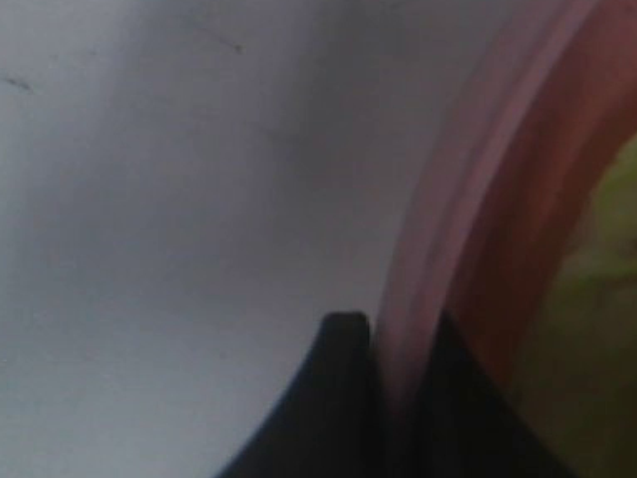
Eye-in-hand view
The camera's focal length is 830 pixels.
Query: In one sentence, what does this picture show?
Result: It shows a blurry close-up of a pink-rimmed dish holding something yellowish-green on a grey surface, with dark gripper tips at its edge.
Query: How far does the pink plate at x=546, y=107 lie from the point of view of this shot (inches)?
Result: 4.5 in
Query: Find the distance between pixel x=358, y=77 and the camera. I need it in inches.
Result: 7.7 in
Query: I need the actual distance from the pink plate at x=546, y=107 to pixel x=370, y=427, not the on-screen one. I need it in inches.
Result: 2.0 in
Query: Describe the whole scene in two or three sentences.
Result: A round-edged pink or reddish dish, seen very close up, fills the right side of the view, with something blurry and yellowish-green inside it. It rests on a plain greyish surface with a few small dark marks near the top left. Dark, blurry shapes that look like gripper tips are at the bottom, on either side of the dish's rim.
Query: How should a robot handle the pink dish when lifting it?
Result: Grip the rim firmly and keep the dish level so that what's inside doesn't slide out.
